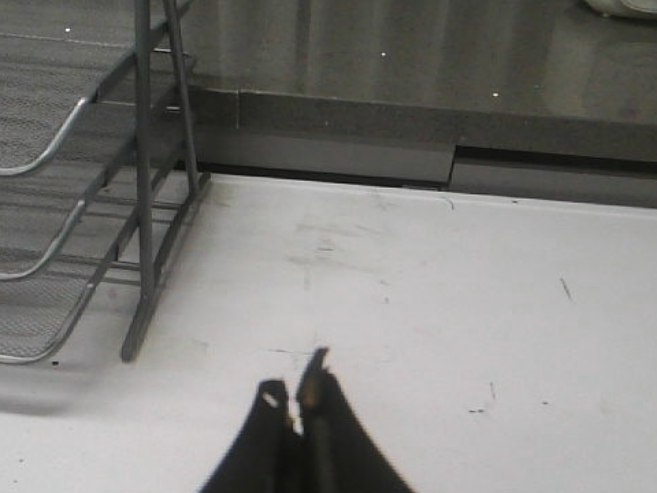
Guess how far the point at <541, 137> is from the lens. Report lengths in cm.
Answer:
67.8
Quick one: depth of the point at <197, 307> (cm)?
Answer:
52.6
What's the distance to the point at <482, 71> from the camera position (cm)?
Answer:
76.7
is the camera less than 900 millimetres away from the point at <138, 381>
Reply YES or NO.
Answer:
YES.
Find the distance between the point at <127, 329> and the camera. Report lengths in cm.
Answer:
49.7
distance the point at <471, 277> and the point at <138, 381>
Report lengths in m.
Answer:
0.297
